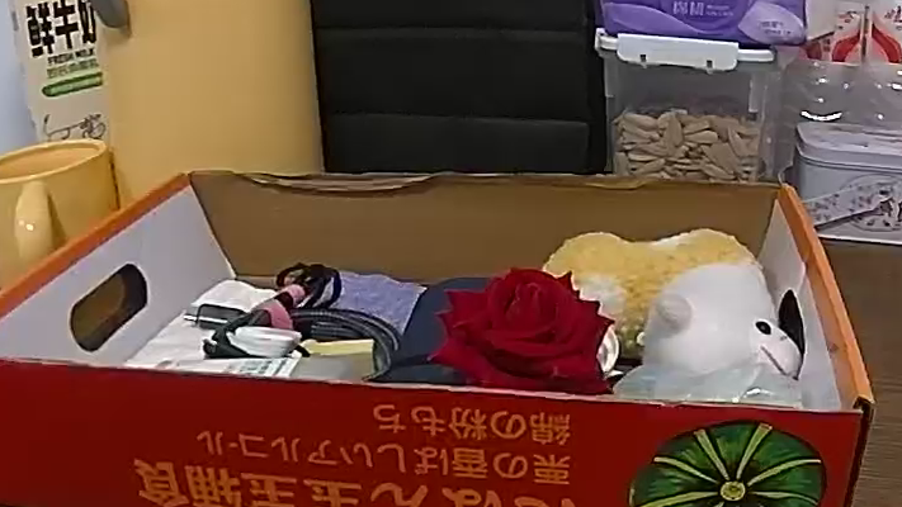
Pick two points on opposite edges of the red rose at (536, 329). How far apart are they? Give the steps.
Physical span ≈ 5.4 cm
Edge pixels: (443, 323), (602, 334)
Span in pixels = √((602 - 443)² + (334 - 323)²) = 159 px
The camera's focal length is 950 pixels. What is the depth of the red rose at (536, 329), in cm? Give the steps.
Distance = focal length × physical span / span in pixels = 950 × 5.4 / 159 = 32.3 cm
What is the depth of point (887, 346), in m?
0.447
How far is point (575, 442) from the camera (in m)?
0.274
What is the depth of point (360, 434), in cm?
28.7
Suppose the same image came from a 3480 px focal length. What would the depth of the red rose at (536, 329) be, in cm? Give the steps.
Distance = focal length × physical span / span in pixels = 3480 × 5.4 / 159 = 118.2 cm
